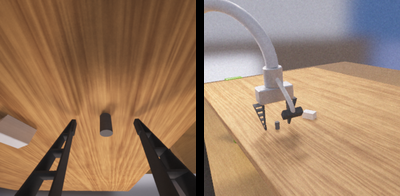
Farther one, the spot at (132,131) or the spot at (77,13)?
The spot at (132,131).
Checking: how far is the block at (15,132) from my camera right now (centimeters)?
13 cm.
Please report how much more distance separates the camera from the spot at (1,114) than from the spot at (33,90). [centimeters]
3 cm.
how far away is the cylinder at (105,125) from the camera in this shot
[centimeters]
11 cm.
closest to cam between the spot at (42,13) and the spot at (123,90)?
The spot at (42,13).
